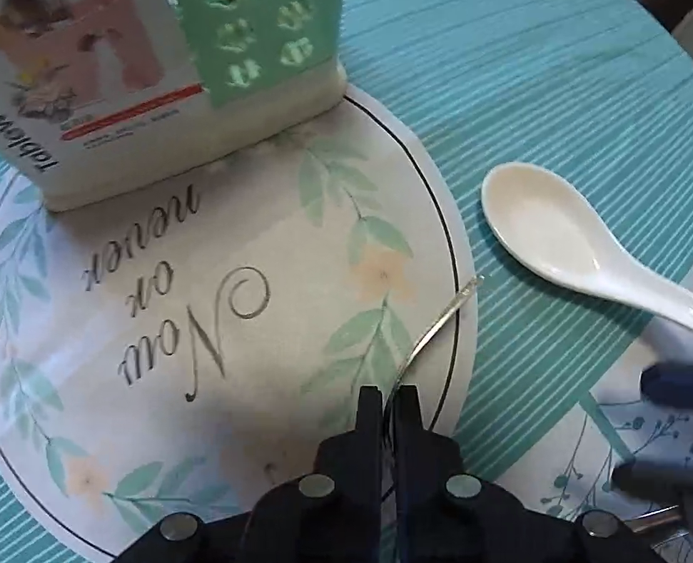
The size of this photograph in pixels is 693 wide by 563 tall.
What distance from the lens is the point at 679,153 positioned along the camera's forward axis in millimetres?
191

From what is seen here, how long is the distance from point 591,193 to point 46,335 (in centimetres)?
24.1

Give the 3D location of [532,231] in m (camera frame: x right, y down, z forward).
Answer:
(0.072, -0.020, 0.159)

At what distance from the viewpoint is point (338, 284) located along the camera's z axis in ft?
0.497

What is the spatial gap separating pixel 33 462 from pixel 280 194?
144 mm

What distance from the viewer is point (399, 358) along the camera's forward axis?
14.6cm

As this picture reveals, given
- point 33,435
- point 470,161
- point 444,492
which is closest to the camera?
point 444,492

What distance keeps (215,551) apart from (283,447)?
0.222ft

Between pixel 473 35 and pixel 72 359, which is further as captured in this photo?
pixel 473 35

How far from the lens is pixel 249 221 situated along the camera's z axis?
6.07 inches

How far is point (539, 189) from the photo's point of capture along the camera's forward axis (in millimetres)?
162

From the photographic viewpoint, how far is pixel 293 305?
5.85 inches

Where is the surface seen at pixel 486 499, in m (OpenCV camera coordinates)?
(0.026, 0.042, 0.074)

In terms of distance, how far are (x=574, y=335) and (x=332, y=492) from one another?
0.128m

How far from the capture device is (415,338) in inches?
5.85

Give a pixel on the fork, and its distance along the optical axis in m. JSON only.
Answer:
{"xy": [438, 324], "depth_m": 0.149}

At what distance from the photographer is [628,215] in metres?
0.179

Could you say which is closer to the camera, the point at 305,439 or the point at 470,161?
the point at 305,439
